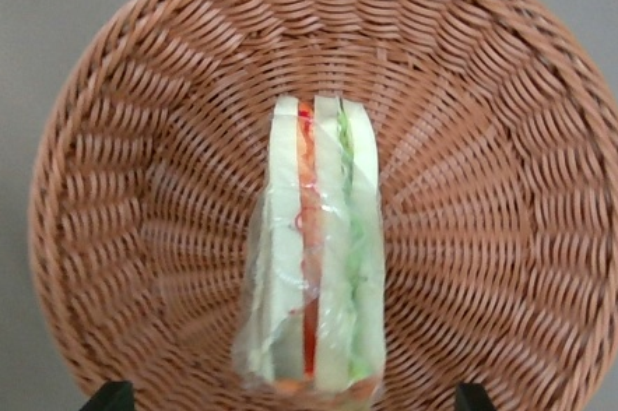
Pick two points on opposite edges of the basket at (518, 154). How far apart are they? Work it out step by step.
True size ≈ 29.3 cm
Edge pixels: (81, 390), (589, 59)
Size in the image = √((589 − 81)² + (390 − 59)²) = 606 px
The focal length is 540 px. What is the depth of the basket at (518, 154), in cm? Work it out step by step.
Depth = focal length × true size ÷ size in the image = 540 × 29.3 ÷ 606 = 26.1 cm
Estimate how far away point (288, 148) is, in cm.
24.3
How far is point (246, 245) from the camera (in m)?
0.296
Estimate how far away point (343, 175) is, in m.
0.240
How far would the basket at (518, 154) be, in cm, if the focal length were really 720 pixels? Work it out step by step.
Depth = focal length × true size ÷ size in the image = 720 × 29.3 ÷ 606 = 34.8 cm
